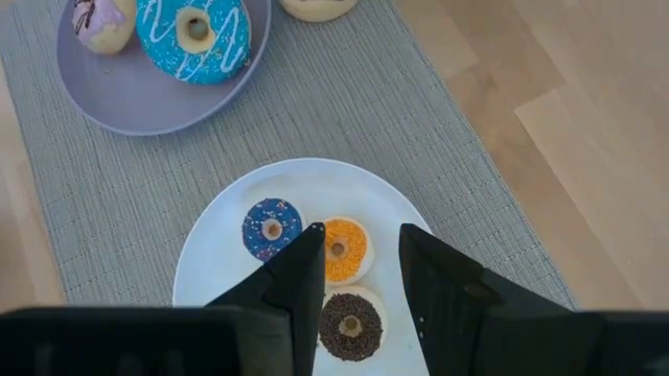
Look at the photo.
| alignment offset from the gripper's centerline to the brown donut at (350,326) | 0.1 cm to the right / 10.8 cm down |
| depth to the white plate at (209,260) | 26.1 cm |
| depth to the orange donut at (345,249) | 23.4 cm |
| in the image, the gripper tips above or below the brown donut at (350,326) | Above |
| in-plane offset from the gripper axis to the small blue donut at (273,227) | 5.5 cm to the left / 5.8 cm down |
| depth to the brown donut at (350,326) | 22.3 cm |
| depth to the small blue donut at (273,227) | 24.8 cm |
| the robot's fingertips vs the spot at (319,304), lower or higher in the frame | Higher |
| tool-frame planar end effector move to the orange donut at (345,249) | 0.3 cm to the left / 6.6 cm down |
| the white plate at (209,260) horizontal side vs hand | Left |
